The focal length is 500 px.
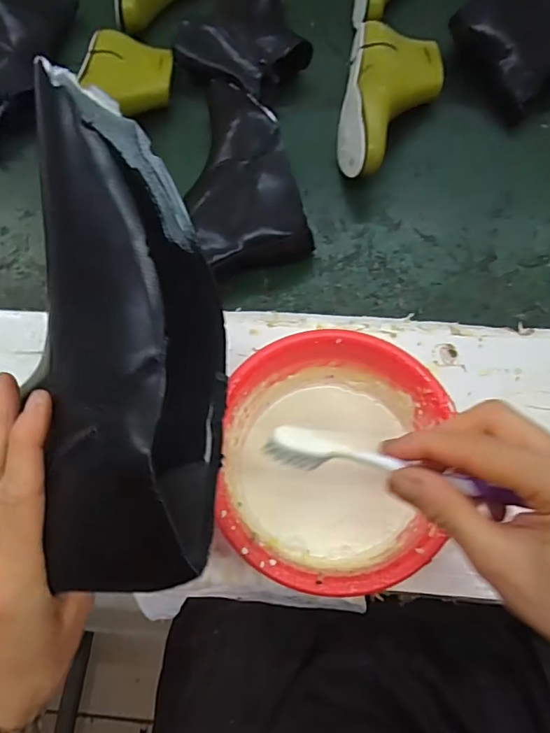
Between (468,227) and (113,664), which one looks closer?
(468,227)

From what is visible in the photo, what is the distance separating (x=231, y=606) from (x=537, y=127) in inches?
25.57

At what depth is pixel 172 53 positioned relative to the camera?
0.652 metres

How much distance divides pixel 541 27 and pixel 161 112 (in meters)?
0.480

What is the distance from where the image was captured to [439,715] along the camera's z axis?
390mm

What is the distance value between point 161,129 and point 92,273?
1.661ft

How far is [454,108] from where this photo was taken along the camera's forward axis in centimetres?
63.2

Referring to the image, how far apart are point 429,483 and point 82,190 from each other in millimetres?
218

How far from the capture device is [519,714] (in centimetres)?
41.6

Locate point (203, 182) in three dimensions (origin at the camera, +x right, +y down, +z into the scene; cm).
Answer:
(-7.8, -20.3, 54.9)

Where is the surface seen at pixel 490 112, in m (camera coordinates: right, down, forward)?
(0.269, -0.317, 0.621)

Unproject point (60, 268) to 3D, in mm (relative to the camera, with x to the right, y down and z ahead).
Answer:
(-106, -48, 247)

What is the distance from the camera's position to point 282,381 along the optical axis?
43.3cm

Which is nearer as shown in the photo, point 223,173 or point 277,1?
point 223,173

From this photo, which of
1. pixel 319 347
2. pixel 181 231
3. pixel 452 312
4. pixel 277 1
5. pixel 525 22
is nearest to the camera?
pixel 181 231

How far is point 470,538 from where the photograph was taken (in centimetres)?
24.2

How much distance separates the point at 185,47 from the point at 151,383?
590mm

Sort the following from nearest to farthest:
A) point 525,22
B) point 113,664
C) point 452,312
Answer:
point 452,312, point 525,22, point 113,664

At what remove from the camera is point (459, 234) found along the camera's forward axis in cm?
56.0

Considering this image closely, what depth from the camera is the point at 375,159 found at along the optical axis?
1.743ft

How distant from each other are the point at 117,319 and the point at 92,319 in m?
0.018

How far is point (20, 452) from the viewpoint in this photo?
0.232 m

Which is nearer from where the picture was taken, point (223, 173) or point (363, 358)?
point (363, 358)
